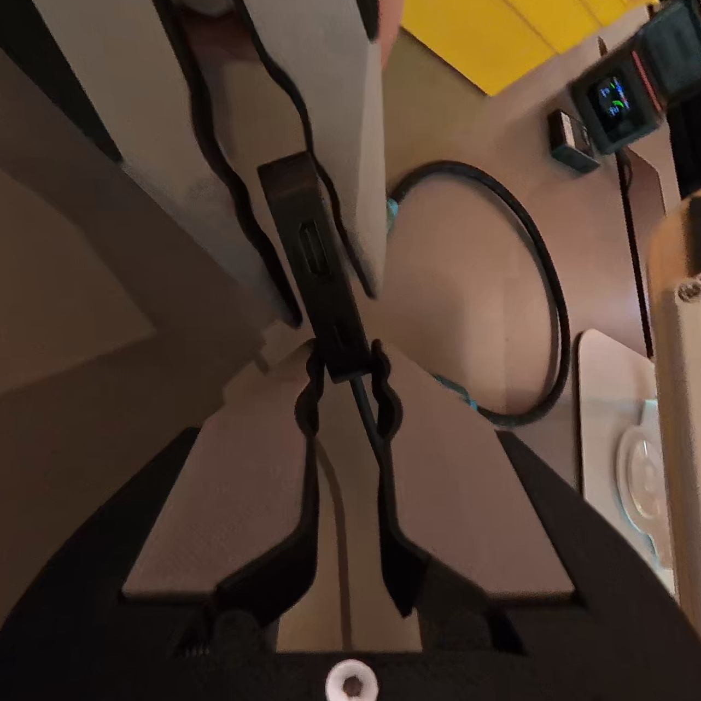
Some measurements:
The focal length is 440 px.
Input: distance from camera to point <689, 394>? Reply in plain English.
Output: The distance from the camera to point <689, 394> is 22.5 centimeters.
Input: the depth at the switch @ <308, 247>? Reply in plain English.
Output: The depth at the switch @ <308, 247> is 11.1 centimeters.
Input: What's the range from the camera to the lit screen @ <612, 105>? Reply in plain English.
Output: In this image, the depth of the lit screen @ <612, 105> is roughly 41.5 centimeters.
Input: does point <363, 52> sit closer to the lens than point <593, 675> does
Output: nope
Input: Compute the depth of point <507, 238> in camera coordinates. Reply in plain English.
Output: Seen from the camera, point <507, 238> lies at a depth of 31.9 centimeters.
